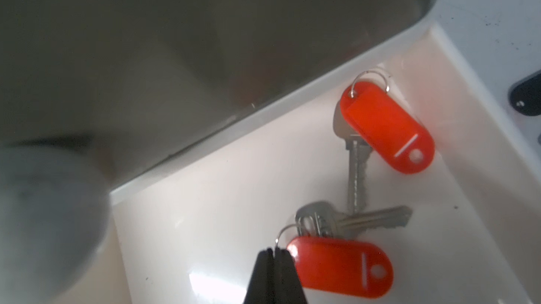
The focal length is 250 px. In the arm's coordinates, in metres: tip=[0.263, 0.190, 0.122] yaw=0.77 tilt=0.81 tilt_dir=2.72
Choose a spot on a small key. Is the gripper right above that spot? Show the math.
Small key: pixel (359, 148)
Spot straight below the gripper: (295, 243)
Error right in the image ≈ 0.035 m
Error up in the image ≈ 0.046 m
Image right, in the arm's axes = (cos(yaw), sin(yaw)) = (cos(0.77), sin(0.77)) = (0.718, 0.696)
Image up, in the arm's axes = (-sin(yaw), cos(yaw)) = (-0.696, 0.718)
Move = error right × image right + error up × image up = 0.035 × (0.718, 0.696) + 0.046 × (-0.696, 0.718) = (-0.007, 0.057) m
New position = tip + move = (0.263, 0.190) + (-0.007, 0.057) = (0.256, 0.247) m
Distance to move = √((-0.007)² + 0.057²) = 0.057 m
Lined up (within 0.02 m)? 0.057 ≥ 0.02, so no
